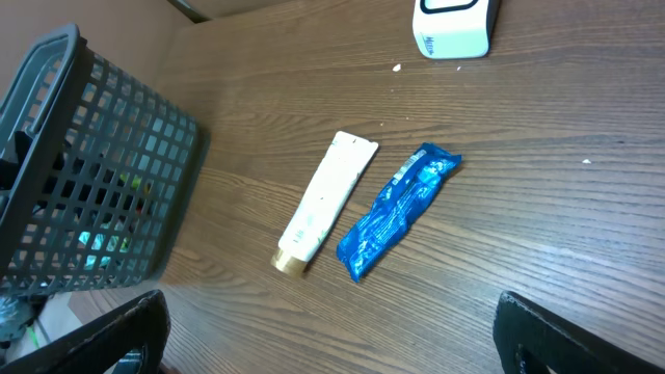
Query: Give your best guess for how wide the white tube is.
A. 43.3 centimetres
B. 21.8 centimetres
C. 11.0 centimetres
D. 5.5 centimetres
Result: D
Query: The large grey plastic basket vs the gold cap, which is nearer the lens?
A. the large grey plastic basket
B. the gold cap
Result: B
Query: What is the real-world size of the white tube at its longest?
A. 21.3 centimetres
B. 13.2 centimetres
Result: A
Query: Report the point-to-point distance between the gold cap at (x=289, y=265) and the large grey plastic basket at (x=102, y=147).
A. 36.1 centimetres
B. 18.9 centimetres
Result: A
